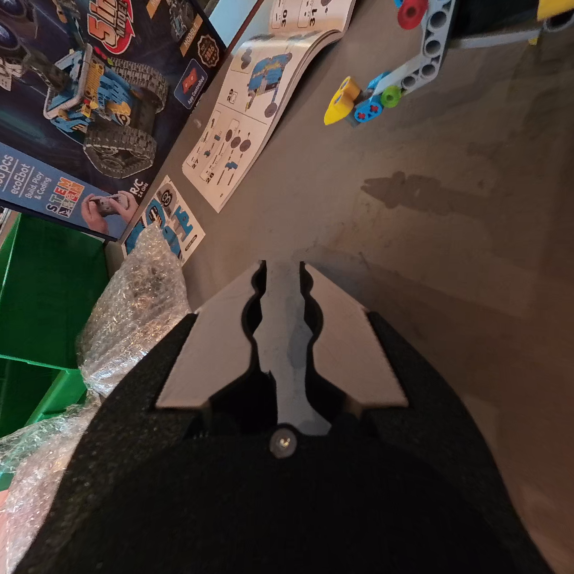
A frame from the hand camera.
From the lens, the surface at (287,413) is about 14.2 cm away.
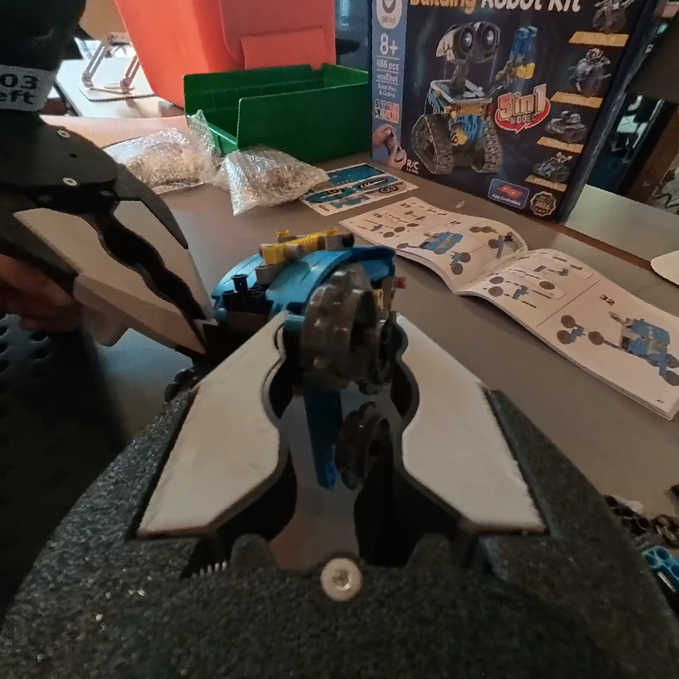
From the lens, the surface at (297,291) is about 15.5 cm away.
